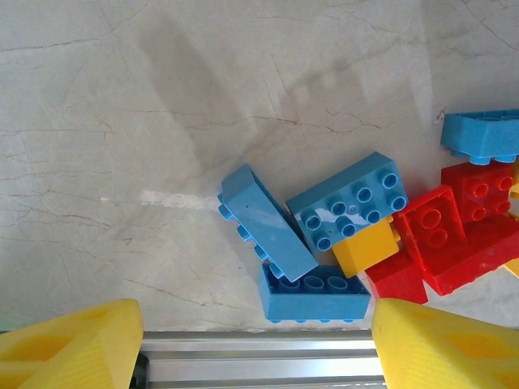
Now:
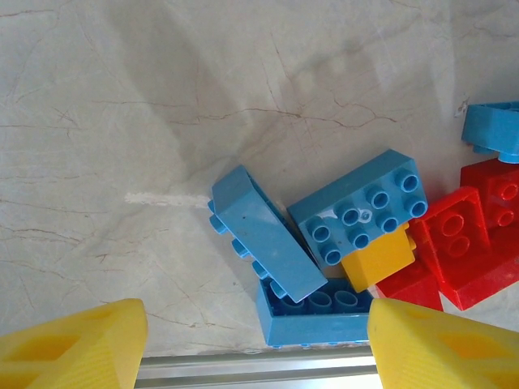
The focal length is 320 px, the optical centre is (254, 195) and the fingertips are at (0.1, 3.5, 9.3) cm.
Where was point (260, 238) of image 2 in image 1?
[261, 224]
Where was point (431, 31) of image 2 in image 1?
[409, 51]
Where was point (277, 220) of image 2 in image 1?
[275, 211]
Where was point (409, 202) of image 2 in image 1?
[390, 197]
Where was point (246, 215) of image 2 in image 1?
[248, 205]
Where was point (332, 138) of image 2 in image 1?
[324, 142]
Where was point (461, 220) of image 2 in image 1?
[438, 214]
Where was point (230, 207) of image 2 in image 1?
[236, 198]
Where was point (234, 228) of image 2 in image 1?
[239, 215]
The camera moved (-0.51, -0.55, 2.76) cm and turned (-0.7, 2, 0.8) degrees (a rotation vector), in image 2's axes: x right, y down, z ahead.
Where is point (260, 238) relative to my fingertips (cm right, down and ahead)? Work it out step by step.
Same point in image 1: (261, 224)
Lens distortion: small
Corrected for the turn = (261, 224) rotated by (0.7, -2, -0.8) degrees = (250, 220)
Disparity in y = 220 - 238 = -18 px
Pixels from centre = 220 - 195 = 25 px
Depth = (focal length * move down - pixels from centre * move ahead) / disparity = (320 * (-0.55) - 25 * 2.76) / (-18) = (-176 - 69) / (-18) = -245 / (-18) = 13.6 cm
Right of the camera = (x - centre x) * depth / focal length = (260 - 254) * 13.6 / 320 = 0.3 cm
Down from the camera = (y - centre y) * depth / focal length = (238 - 195) * 13.6 / 320 = 1.8 cm
From the fingertips = (right, down, depth) - fingertips = (0.3, 1.8, 13.6) - (0.1, 3.5, 9.3) = (0.2, -1.7, 4.3) cm
Between the fingers? no
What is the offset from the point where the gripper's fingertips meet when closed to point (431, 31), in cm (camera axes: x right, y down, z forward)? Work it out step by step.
Same point in image 1: (409, 51)
Lens distortion: small
Corrected for the turn = (409, 51) rotated by (0.7, -2, -0.8) degrees = (394, 47)
Disparity in x = 394 - 431 = -37 px
Pixels from centre = 394 - 254 = 140 px
Depth = (focal length * move right - pixels from centre * move ahead) / disparity = (320 * (-0.51) - 140 * 2.76) / (-37) = (-163.2 - 386.4) / (-37) = -549.6 / (-37) = 14.9 cm
Right of the camera ≈ 8.4 cm
Down from the camera ≈ -7.8 cm
From the fingertips = (right, down, depth) - fingertips = (8.4, -7.8, 14.9) - (0.1, 3.5, 9.3) = (8.3, -11.3, 5.6) cm
Between the fingers? no
